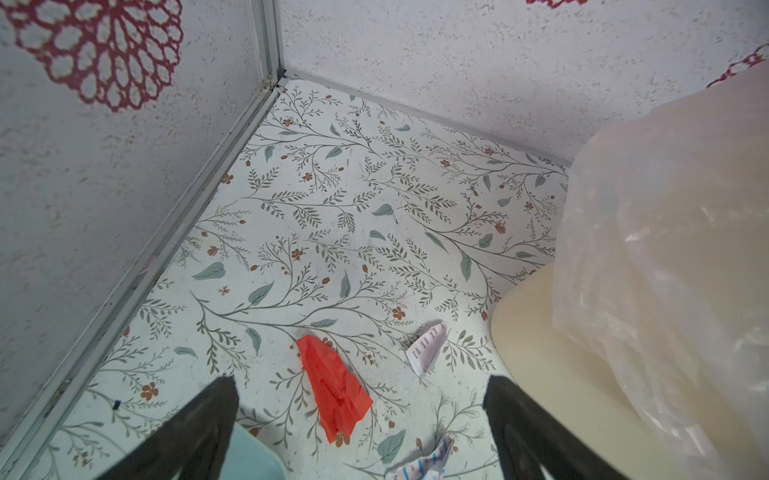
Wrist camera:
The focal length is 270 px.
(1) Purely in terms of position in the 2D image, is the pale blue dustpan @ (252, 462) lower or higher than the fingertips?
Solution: lower
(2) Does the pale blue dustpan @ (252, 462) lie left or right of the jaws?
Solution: left
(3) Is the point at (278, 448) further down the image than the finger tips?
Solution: yes
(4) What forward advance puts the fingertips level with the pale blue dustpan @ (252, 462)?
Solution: 6.8 cm
